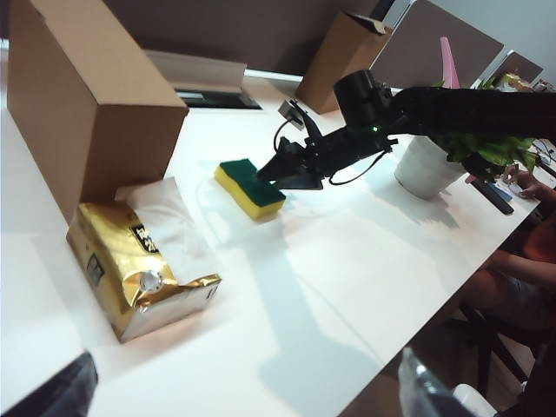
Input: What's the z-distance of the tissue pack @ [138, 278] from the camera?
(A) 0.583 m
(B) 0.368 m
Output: (B)
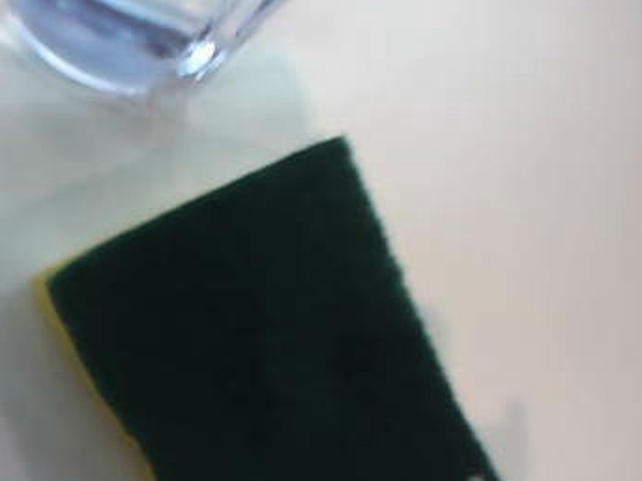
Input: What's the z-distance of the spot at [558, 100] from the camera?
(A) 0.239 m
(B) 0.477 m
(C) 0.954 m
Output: (A)
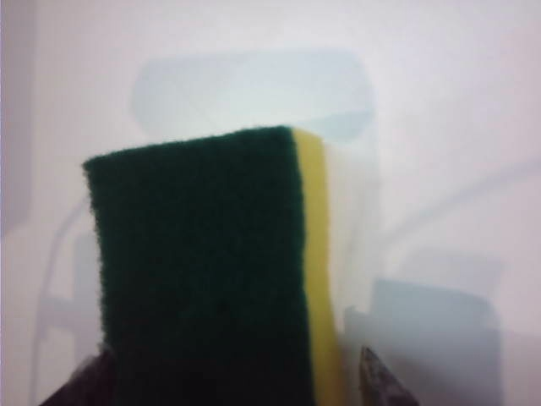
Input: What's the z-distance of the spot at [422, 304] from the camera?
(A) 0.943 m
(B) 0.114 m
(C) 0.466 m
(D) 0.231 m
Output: (B)
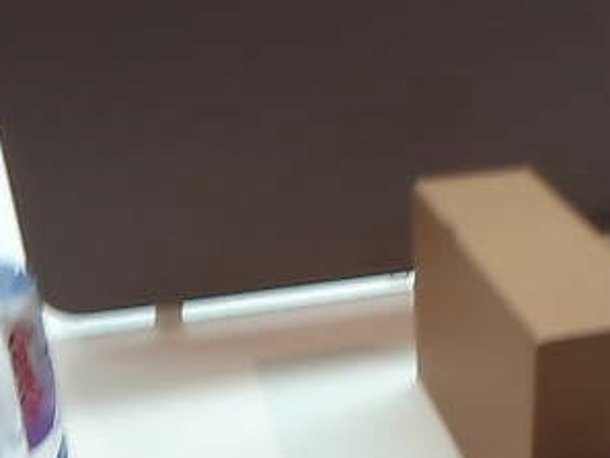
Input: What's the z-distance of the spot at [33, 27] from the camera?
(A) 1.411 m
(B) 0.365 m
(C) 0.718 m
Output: (C)
